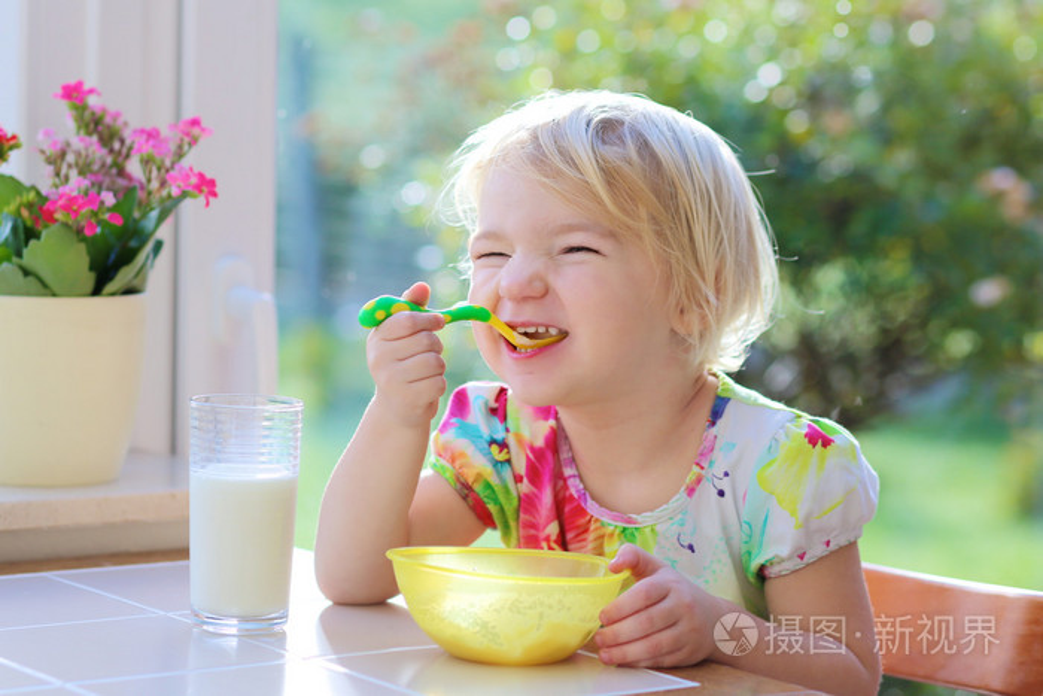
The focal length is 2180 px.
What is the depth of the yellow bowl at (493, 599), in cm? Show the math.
Edges: (393, 568), (629, 580)
True size ≈ 13.5 cm
Apparent size = sqrt((629 - 393)^2 + (580 - 568)^2) = 236 px
Depth = focal length * true size / apparent size = 2180 * 13.5 / 236 = 124.7 cm
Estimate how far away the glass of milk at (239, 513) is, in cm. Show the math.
Edges: (245, 394), (245, 631)
True size ≈ 14.3 cm
Apparent size = 631 - 394 = 237 px
Depth = focal length * true size / apparent size = 2180 * 14.3 / 237 = 131.5 cm
